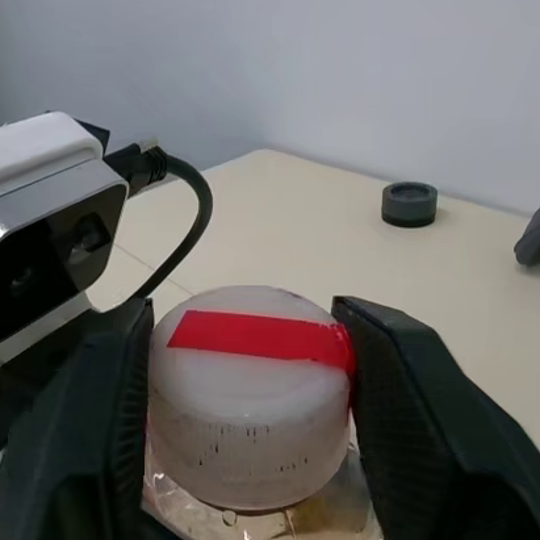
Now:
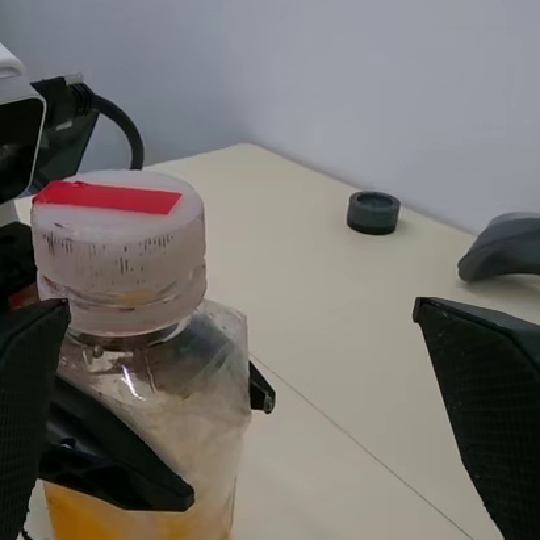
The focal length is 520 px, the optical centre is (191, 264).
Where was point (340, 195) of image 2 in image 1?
[368, 188]
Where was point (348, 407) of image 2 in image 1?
hidden
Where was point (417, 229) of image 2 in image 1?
[457, 215]
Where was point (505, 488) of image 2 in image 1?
on the gripper
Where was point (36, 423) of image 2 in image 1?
on the gripper
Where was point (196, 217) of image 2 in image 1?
moved
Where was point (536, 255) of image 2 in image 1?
out of view
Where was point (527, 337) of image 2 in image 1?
on the gripper
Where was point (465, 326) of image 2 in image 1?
on the gripper
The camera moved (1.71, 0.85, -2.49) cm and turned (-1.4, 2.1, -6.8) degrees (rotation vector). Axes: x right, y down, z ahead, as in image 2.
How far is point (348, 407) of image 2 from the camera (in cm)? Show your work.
Same point in image 1: hidden, so can't triangulate
Depth: about 39.4 cm
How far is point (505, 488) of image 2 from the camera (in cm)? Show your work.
Same point in image 1: it moves with the camera, so can't triangulate
Depth: about 7.6 cm
